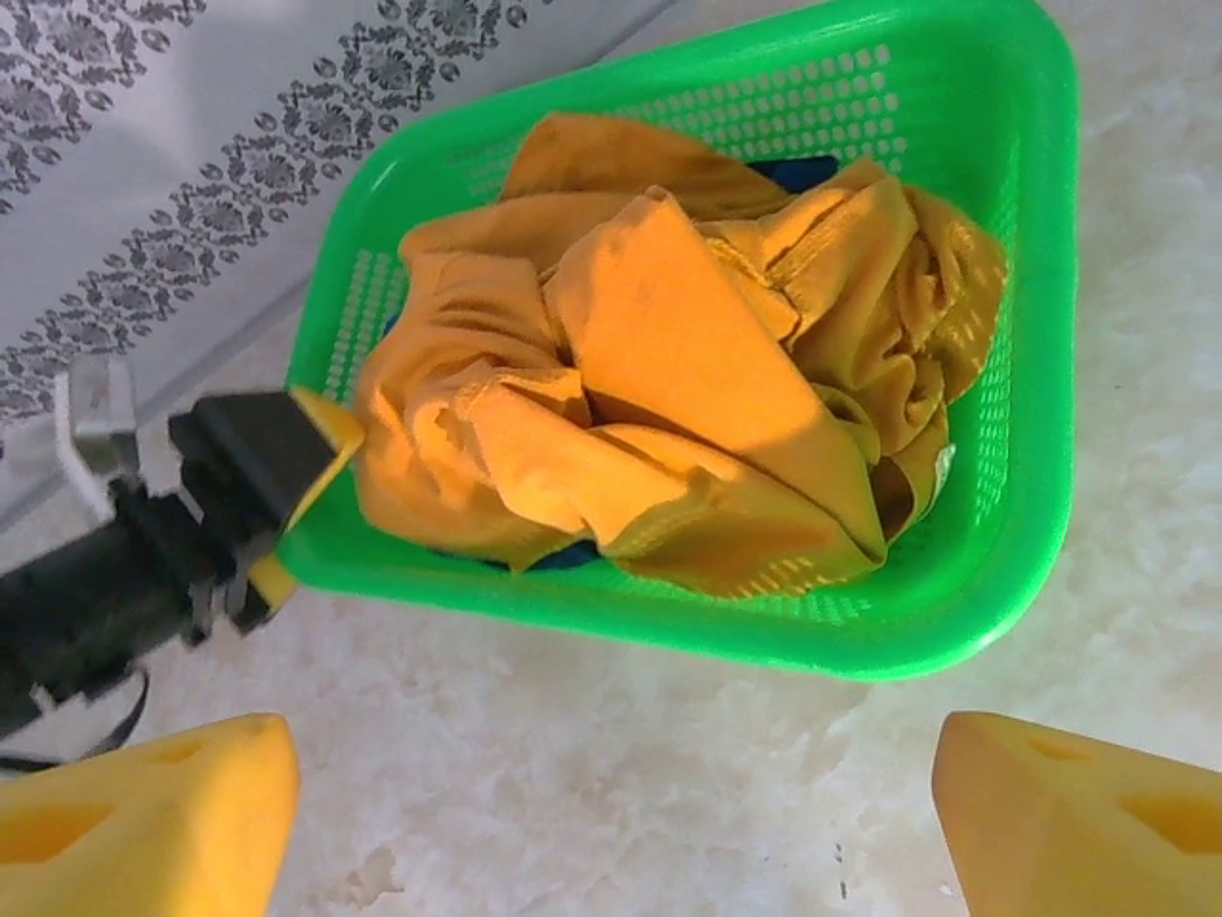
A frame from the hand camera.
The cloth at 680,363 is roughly 22 centimeters across.
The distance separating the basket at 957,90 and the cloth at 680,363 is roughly 16 centimeters.
